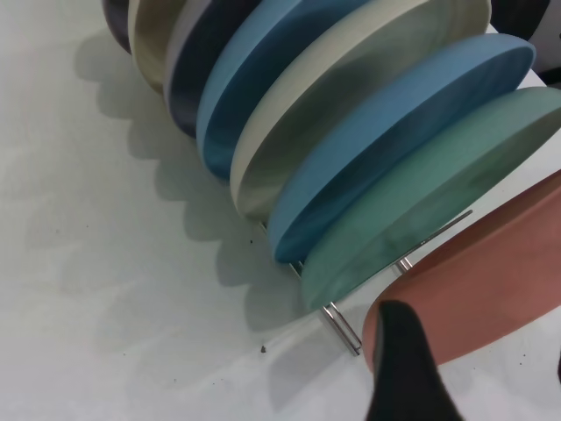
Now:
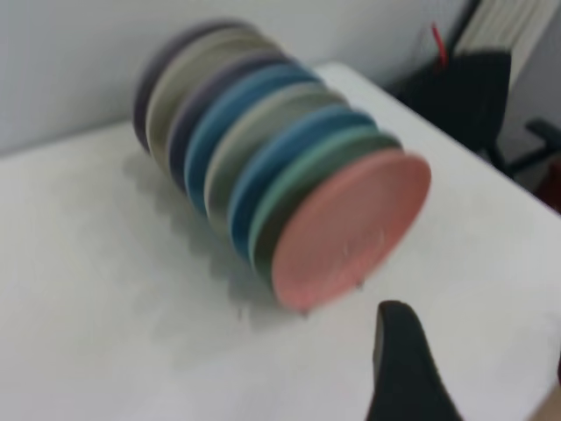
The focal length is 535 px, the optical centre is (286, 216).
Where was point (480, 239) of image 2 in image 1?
out of view
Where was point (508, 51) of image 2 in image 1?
out of view
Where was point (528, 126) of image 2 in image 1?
out of view
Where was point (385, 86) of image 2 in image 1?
out of view
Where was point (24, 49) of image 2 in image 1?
out of view
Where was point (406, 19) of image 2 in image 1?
out of view
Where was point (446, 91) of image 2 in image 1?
out of view
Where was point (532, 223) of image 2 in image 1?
out of view
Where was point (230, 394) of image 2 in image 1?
out of view
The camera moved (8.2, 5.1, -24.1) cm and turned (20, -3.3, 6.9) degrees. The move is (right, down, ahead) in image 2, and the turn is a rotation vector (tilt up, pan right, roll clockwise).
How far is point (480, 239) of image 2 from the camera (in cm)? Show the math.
In image 1: out of view, so can't triangulate
Estimated depth ≈ 66.2 cm
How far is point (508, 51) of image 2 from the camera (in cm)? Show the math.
In image 1: out of view, so can't triangulate
Estimated depth ≈ 132.1 cm
